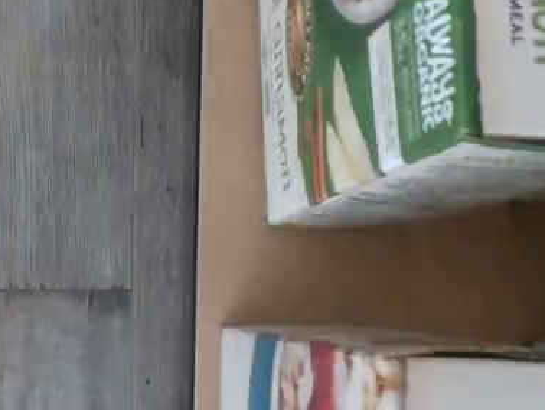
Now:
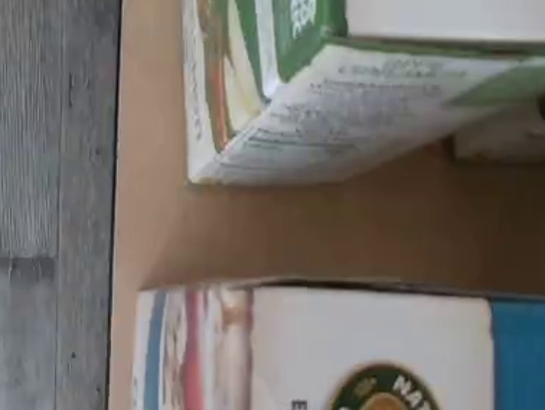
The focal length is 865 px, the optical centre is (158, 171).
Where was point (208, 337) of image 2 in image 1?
[352, 395]
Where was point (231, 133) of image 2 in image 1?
[331, 192]
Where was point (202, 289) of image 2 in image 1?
[341, 350]
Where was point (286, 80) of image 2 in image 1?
[409, 162]
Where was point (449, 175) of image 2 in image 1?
[512, 218]
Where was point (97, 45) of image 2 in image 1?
[167, 88]
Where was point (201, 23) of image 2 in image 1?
[293, 85]
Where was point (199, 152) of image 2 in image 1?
[285, 200]
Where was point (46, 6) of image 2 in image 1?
[119, 51]
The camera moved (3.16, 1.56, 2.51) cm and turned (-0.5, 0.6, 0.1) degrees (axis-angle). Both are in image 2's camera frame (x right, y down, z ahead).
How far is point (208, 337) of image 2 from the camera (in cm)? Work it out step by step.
Match in image 1: (352, 395)
Lens distortion: small
Corrected for the turn = (352, 395) rotated by (0.5, -0.6, -0.1) degrees = (342, 386)
Disparity in x = 342 - 208 = 134 px
Pixels from centre = 342 - 158 = 184 px
Depth = (focal length * move right - pixels from centre * move ahead) / disparity = (865 * 3.16 - 184 * 2.51) / 134 = (2733.4 - 461.84) / 134 = 2271.56 / 134 = 17.0 cm
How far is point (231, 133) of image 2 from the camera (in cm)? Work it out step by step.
Match in image 1: (331, 192)
Lens distortion: small
Corrected for the turn = (331, 192) rotated by (0.5, -0.6, -0.1) degrees = (322, 184)
Disparity in x = 322 - 231 = 91 px
Pixels from centre = 322 - 158 = 164 px
Depth = (focal length * move right - pixels from centre * move ahead) / disparity = (865 * 3.16 - 164 * 2.51) / 91 = (2733.4 - 411.64) / 91 = 2321.76 / 91 = 25.5 cm
